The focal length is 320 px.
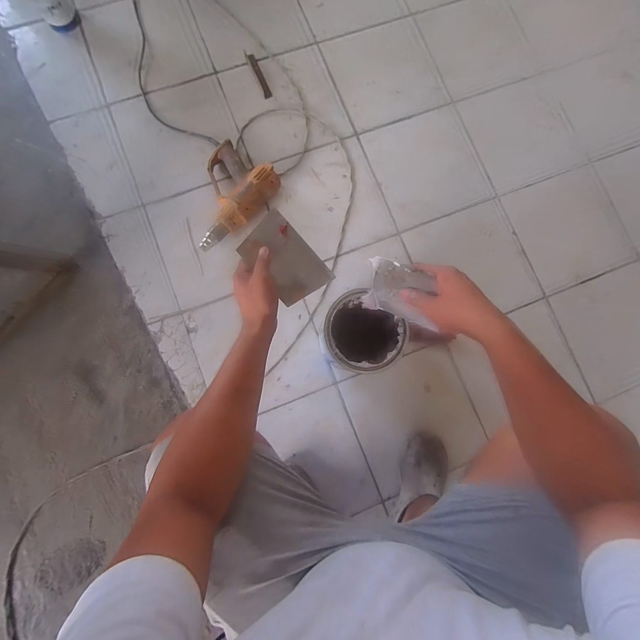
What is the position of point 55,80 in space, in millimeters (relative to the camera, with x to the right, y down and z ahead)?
(-739, -668, 897)

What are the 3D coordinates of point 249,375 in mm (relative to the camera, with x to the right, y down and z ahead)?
(-92, 72, 420)

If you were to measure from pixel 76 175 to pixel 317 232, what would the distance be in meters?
0.661

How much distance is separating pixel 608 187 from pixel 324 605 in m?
1.200

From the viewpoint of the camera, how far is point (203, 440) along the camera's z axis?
1.221ft

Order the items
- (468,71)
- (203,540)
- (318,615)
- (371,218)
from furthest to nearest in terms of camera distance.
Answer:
1. (468,71)
2. (371,218)
3. (203,540)
4. (318,615)

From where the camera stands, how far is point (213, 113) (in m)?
0.888

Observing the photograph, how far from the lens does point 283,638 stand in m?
0.239

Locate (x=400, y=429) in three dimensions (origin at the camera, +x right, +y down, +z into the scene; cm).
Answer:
(21.2, 28.8, 84.4)

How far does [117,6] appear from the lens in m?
0.933

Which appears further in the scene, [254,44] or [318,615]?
[254,44]

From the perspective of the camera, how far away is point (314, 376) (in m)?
0.826

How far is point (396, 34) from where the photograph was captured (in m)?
0.970

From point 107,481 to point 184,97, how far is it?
102.0 centimetres

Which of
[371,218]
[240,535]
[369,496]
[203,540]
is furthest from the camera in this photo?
[371,218]

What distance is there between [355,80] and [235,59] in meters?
0.349

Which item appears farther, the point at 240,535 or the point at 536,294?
the point at 536,294

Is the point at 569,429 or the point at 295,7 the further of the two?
the point at 295,7

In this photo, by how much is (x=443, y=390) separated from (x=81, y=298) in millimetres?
961

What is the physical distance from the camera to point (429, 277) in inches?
16.68

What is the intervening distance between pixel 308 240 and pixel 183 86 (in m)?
0.580

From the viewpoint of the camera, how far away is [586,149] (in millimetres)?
936

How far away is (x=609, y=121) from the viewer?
956mm
